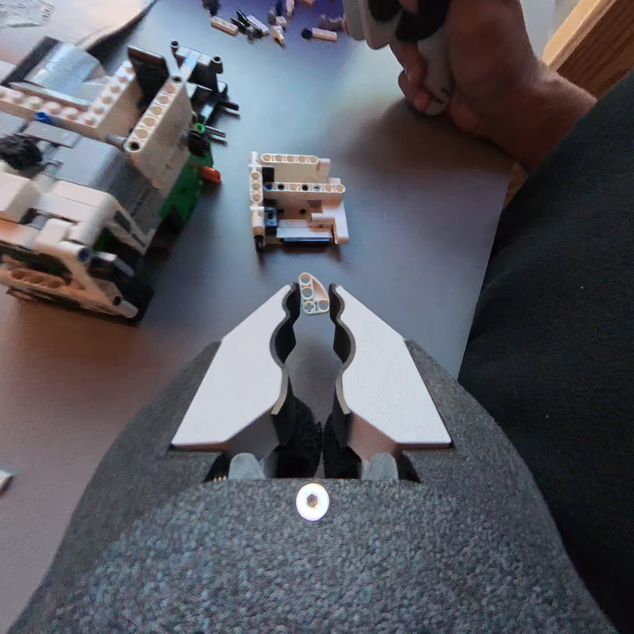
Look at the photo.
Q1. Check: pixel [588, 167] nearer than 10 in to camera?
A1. Yes.

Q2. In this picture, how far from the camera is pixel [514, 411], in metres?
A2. 0.140 m.

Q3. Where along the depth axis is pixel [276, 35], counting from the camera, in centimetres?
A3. 25.3 cm.

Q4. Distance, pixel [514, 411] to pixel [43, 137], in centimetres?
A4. 25.7 cm.

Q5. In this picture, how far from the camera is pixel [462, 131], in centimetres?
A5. 25.5 cm.

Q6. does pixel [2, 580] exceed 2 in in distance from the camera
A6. Yes.

